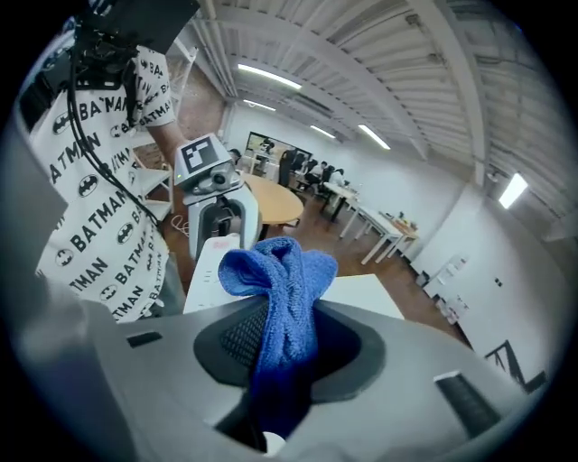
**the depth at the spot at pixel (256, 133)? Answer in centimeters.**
473cm.

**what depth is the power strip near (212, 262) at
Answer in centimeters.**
15cm.

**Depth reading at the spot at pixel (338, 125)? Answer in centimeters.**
416cm.

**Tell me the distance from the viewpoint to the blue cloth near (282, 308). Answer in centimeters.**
8cm.

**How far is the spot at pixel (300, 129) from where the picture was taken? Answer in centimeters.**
484cm.

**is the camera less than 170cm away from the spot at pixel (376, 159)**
No.

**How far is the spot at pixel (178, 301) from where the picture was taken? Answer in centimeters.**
36cm.

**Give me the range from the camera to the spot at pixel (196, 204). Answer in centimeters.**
18cm.

